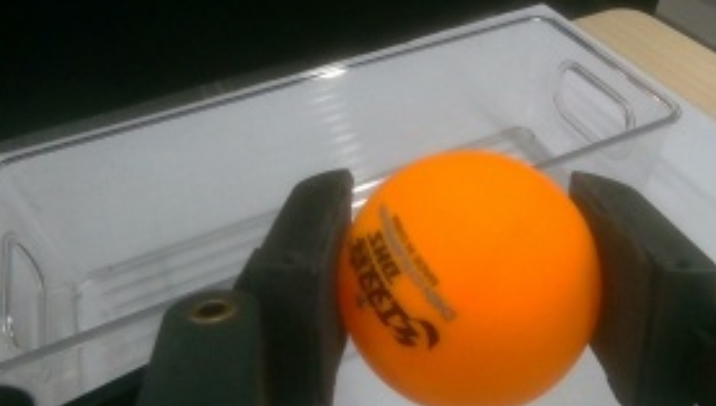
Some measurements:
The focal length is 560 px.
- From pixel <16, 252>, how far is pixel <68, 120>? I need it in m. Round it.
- About 1.11 meters apart.
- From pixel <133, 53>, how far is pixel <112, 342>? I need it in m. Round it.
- About 1.07 meters apart.
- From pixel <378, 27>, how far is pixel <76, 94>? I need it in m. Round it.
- About 0.64 meters apart.
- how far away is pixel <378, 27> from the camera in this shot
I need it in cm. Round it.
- Approximately 126 centimeters.
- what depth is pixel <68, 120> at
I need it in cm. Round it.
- 120 centimeters from the camera.
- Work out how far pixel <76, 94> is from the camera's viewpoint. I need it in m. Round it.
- Maybe 1.16 meters.
